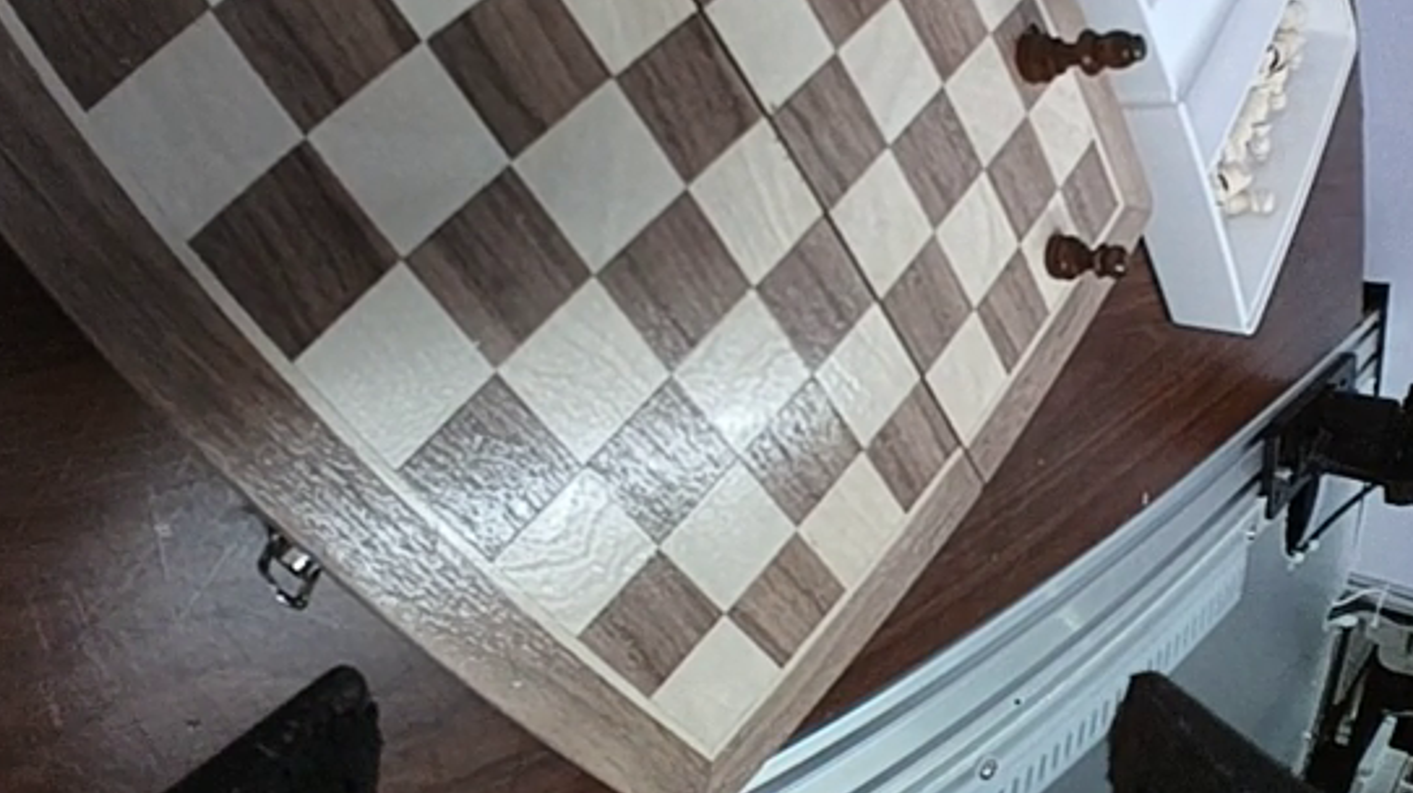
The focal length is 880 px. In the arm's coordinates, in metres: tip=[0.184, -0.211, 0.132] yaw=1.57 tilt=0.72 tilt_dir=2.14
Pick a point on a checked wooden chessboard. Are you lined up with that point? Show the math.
Checked wooden chessboard: at (496, 95)
Going straight down, the gripper lands at: (467, 506)
Gap right in the image ~ 0.007 m
Gap up in the image ~ 0.084 m
Image right, in the arm's axes = (cos(yaw), sin(yaw)) = (cos(1.57), sin(1.57)) = (0.001, 1.000)
Image up, in the arm's axes = (-sin(yaw), cos(yaw)) = (-1.000, 0.001)
Move = gap right * image right + gap up * image up = 0.007 * (0.001, 1.000) + 0.084 * (-1.000, 0.001) = (-0.084, 0.007) m
Target = tip + move = (0.184, -0.211) + (-0.084, 0.007) = (0.100, -0.204) m
Length of the move = sqrt((-0.084)**2 + 0.007**2) = 0.084 m
Lined up (within 0.02 m)? 0.084 >= 0.02, so no
